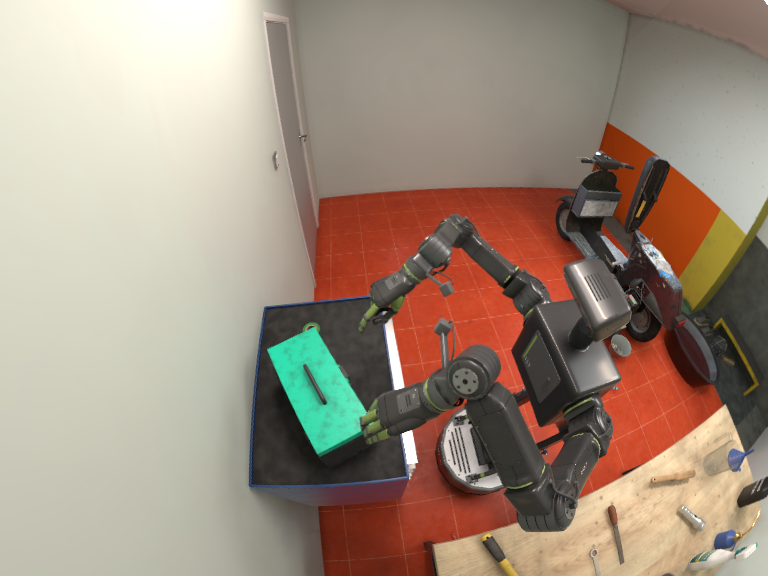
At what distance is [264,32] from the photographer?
114.5cm

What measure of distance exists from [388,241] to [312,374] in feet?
7.465

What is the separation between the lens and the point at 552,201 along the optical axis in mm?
3502

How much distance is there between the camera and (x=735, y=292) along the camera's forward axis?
1.751 m

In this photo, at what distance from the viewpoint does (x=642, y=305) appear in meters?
1.866

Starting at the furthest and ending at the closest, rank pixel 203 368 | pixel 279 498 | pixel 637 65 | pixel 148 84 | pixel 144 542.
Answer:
pixel 637 65
pixel 279 498
pixel 203 368
pixel 148 84
pixel 144 542

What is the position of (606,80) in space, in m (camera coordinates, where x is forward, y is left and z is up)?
(2.566, -2.757, 2.571)

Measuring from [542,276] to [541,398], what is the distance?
2140 millimetres

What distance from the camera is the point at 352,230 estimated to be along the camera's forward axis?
3080mm

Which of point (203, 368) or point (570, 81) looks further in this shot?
point (570, 81)

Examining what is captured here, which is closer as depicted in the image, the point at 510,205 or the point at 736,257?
the point at 736,257

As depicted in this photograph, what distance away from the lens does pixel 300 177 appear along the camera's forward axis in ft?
7.529

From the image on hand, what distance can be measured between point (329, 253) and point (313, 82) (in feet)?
5.644

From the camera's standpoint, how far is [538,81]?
2660 mm

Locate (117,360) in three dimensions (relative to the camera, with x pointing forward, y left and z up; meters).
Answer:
(0.350, 0.411, -0.112)

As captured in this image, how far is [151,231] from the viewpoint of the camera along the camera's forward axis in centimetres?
47.5

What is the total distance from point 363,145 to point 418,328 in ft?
6.823

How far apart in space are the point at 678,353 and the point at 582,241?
4.565ft

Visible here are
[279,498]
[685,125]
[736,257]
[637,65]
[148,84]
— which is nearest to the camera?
[148,84]

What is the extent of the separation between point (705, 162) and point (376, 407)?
368.3 cm

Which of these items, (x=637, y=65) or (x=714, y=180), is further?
(x=637, y=65)

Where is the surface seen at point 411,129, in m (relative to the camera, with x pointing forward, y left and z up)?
(3.047, -0.295, 1.697)

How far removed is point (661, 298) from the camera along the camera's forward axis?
64.26 inches
